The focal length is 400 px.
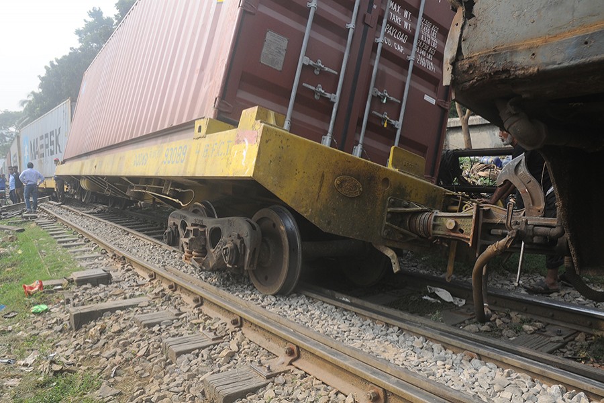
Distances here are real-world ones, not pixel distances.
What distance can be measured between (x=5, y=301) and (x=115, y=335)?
190 cm

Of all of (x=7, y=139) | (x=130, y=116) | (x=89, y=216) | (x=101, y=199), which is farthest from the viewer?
(x=7, y=139)

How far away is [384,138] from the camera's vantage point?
4473 mm

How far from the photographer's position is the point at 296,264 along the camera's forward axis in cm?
347

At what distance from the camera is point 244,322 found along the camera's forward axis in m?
2.93

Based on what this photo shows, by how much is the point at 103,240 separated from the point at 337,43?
4.93 m

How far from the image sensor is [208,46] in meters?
3.99

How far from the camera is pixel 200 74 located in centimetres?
401

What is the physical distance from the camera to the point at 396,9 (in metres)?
4.24

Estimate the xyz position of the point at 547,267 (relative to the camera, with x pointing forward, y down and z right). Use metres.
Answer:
(4.02, 0.67, 2.49)

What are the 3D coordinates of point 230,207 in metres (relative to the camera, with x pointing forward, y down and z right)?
(4.55, 0.07, -0.82)

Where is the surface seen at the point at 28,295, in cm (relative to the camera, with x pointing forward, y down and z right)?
(408, 96, -281)

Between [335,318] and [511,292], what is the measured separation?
68.7 inches

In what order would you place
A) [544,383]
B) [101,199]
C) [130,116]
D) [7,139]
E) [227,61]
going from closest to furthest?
[544,383] → [227,61] → [130,116] → [101,199] → [7,139]

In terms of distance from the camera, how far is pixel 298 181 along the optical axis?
3.00 metres

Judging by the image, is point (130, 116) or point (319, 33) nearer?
point (319, 33)

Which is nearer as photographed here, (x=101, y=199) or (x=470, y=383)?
(x=470, y=383)

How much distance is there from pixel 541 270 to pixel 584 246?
2.93 meters

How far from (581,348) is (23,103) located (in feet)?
229

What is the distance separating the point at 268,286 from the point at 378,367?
67.4 inches

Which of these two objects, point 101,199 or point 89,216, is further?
point 101,199

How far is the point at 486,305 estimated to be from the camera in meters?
3.21

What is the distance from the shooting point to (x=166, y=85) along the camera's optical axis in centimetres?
504
